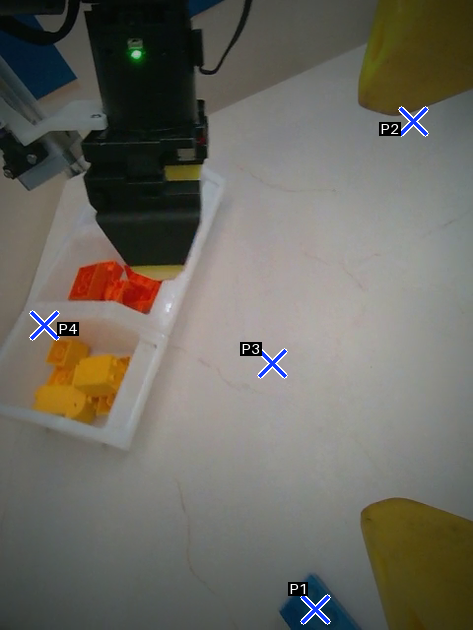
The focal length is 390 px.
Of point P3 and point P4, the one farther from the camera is point P4.
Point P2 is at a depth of 48.4 cm.
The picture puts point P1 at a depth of 24.6 cm.
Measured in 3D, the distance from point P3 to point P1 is 19.4 cm.
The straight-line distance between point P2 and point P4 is 51.7 cm.
